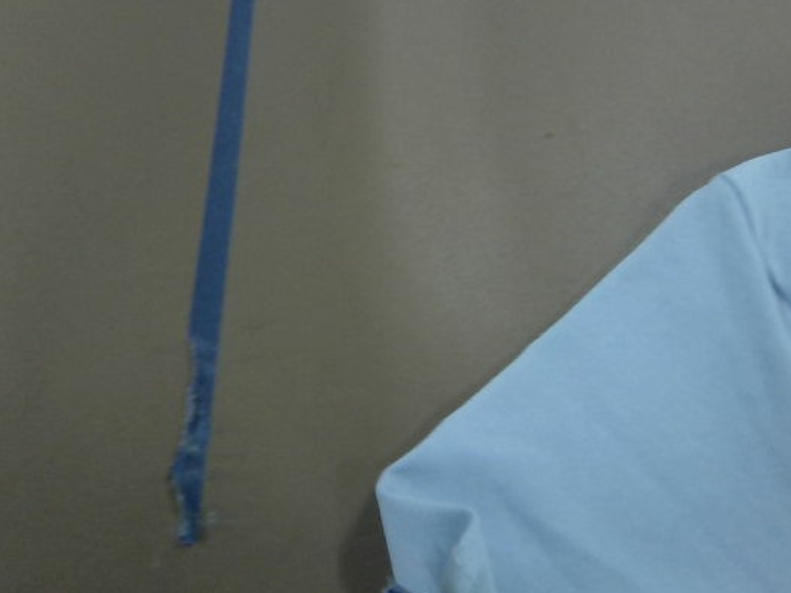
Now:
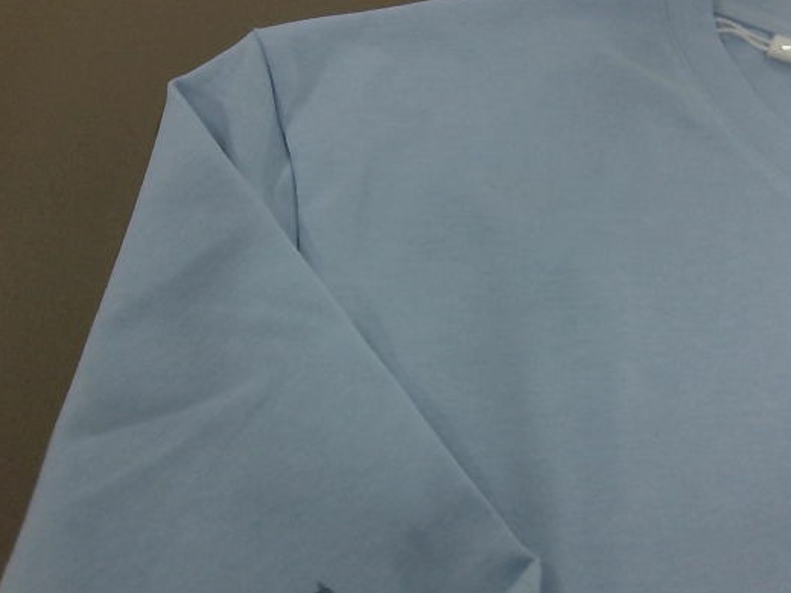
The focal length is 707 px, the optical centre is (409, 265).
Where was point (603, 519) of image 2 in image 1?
out of view
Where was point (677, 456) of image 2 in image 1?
out of view
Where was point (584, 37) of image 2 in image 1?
out of view
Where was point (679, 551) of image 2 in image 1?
out of view
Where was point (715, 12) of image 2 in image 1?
out of view
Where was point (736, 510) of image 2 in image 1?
out of view
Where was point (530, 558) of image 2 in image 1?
out of view
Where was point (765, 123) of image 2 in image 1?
out of view
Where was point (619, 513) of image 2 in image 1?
out of view
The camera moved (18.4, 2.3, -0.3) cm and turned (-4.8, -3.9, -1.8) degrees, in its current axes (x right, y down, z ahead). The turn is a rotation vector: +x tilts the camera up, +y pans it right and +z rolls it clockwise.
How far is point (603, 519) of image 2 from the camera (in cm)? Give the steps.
Same point in image 1: out of view, so can't triangulate
Estimated depth ≈ 21.0 cm
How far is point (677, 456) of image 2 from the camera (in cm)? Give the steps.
Same point in image 1: out of view, so can't triangulate
Estimated depth ≈ 21.6 cm
